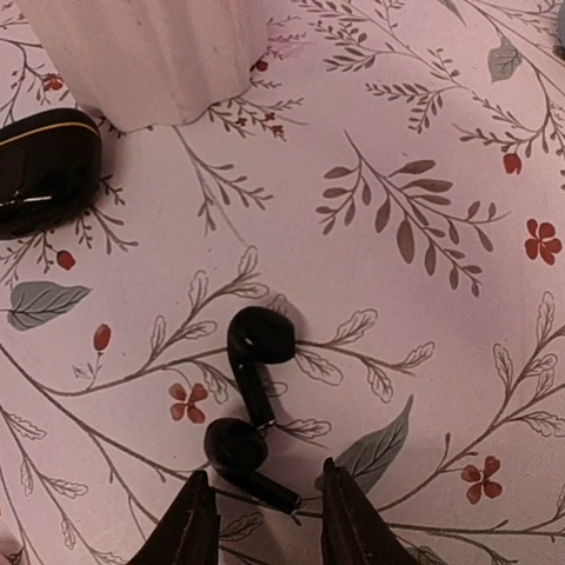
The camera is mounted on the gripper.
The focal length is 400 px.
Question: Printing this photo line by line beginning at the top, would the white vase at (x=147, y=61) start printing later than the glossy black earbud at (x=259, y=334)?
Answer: no

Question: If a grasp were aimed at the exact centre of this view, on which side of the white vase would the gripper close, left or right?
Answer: right

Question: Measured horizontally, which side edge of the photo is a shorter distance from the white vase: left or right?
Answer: left

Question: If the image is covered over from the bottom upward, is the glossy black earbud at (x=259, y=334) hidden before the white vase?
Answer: yes

